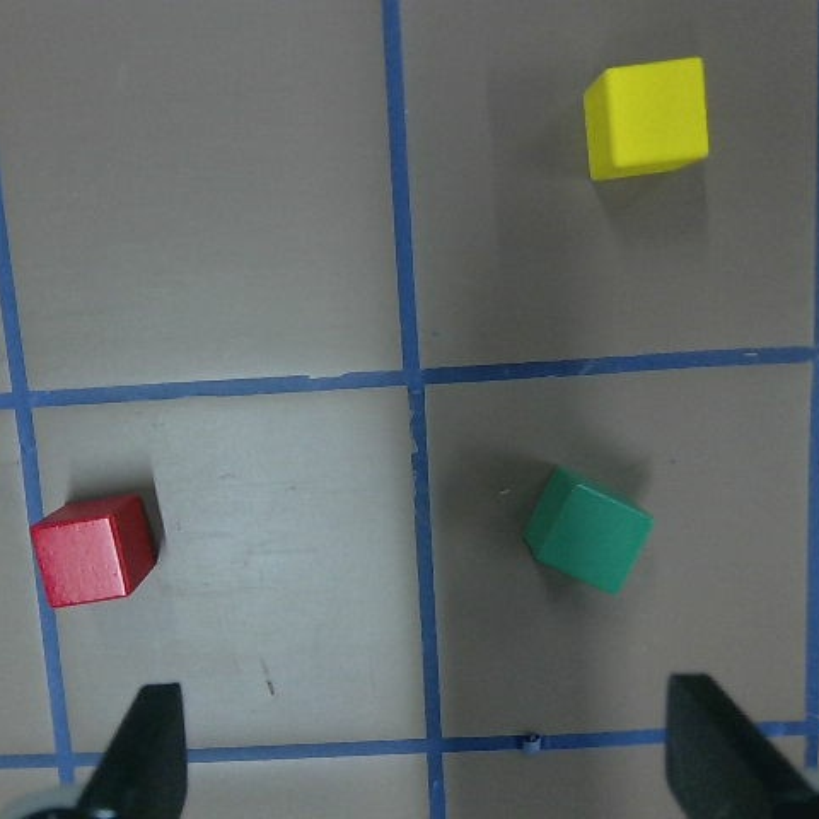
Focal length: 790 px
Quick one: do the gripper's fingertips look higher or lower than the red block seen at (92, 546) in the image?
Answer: lower
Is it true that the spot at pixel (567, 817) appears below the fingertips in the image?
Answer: yes
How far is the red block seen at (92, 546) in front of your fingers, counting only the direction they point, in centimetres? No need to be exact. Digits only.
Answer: 27
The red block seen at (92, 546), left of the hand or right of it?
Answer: left
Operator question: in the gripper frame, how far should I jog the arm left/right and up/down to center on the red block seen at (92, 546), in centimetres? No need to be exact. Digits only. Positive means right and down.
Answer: -16, 5
